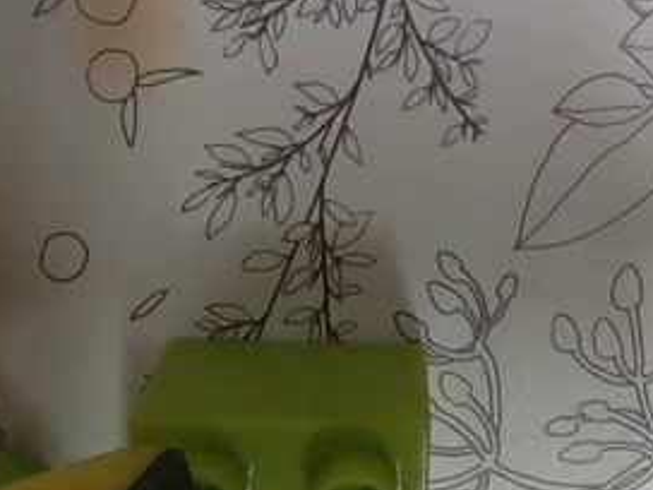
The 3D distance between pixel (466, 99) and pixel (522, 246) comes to 2.0 cm.
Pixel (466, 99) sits 10.8 cm from the camera.
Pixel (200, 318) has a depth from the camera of 11.9 cm.
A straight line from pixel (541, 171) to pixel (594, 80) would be 1.3 cm long.
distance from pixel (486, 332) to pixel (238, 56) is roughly 4.6 cm
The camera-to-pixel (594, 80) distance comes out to 10.6 cm.
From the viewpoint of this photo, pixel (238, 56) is 10.7 cm away.
